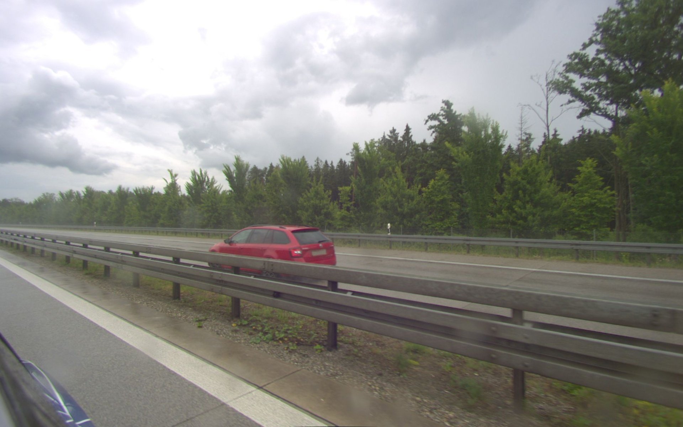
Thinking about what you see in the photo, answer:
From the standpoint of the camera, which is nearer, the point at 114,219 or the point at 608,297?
the point at 608,297

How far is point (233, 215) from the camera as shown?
3615 centimetres

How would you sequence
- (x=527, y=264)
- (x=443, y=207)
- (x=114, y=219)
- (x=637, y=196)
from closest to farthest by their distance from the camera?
(x=527, y=264), (x=637, y=196), (x=443, y=207), (x=114, y=219)

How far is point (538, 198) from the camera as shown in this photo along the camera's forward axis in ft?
53.8

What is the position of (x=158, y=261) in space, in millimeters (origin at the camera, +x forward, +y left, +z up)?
(13772, 6916, -1859)

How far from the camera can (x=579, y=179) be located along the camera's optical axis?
16.0 meters

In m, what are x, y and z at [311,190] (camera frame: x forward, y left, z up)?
(28.92, 1.99, 1.73)

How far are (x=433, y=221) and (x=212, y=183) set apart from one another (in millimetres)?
25138

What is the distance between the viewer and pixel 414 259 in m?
6.78

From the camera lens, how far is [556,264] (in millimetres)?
11655

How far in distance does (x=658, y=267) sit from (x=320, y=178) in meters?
19.6

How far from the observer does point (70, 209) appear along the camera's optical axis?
224 ft

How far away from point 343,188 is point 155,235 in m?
21.5

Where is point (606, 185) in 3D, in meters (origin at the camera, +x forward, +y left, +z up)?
(15.28, -11.63, 1.14)

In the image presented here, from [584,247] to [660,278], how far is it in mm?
3921

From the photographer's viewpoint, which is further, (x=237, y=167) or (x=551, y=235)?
(x=237, y=167)

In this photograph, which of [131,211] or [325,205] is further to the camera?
[131,211]

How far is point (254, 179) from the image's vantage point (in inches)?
1295

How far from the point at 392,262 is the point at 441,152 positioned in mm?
44966

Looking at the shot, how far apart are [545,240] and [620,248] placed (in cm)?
221

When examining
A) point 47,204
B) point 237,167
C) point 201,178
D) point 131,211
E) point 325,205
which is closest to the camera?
point 325,205

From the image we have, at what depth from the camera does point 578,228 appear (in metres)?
15.8

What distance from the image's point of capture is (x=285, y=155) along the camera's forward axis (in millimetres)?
27028
